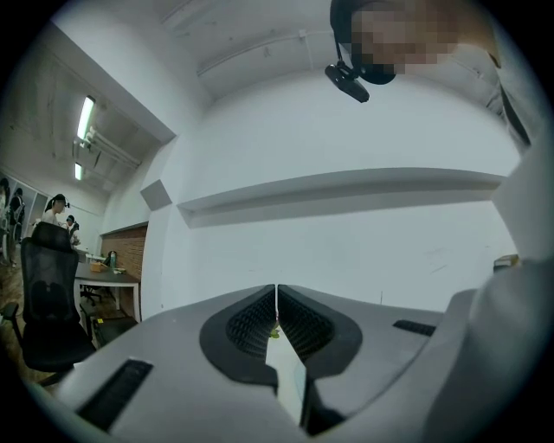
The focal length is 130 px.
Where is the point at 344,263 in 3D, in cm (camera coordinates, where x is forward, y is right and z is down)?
(59.0, 33.4, 21.0)

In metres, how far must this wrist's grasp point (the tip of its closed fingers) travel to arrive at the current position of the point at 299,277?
0.583

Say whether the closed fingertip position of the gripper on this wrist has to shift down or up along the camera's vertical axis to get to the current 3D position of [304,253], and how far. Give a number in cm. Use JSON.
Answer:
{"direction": "down", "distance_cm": 11.7}

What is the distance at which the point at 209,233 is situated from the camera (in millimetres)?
886

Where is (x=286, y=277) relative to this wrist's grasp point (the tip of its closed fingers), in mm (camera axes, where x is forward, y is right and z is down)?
(542, 42, 241)

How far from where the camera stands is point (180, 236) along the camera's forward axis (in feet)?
2.860

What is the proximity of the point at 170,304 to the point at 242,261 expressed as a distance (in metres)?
0.645

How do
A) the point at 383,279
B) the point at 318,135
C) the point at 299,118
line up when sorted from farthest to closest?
the point at 299,118
the point at 318,135
the point at 383,279

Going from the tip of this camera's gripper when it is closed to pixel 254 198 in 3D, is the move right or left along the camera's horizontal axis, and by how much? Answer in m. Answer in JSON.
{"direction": "left", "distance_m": 0.153}

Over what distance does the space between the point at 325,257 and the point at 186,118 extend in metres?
1.787

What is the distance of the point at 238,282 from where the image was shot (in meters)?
0.716

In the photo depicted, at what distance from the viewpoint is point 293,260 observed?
26.24 inches

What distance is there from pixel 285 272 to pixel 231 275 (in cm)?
33.6

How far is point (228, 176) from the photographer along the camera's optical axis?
0.763m

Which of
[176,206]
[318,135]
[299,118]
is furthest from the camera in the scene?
[176,206]

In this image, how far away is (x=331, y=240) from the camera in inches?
25.26

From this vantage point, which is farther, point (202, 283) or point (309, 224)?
point (202, 283)

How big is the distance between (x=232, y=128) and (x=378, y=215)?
1.244m

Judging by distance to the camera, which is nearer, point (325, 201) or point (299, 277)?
point (299, 277)

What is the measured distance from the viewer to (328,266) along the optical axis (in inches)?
23.95

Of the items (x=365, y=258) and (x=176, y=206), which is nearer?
(x=365, y=258)

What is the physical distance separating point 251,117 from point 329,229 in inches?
42.33

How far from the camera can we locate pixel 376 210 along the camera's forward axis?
0.608m

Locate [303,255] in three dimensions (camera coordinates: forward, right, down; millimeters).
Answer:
(660, 139, 179)

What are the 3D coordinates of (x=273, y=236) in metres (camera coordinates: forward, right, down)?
(0.739, -0.020, 0.088)

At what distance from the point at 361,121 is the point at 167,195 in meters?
1.434

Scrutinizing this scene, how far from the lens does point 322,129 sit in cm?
67.3
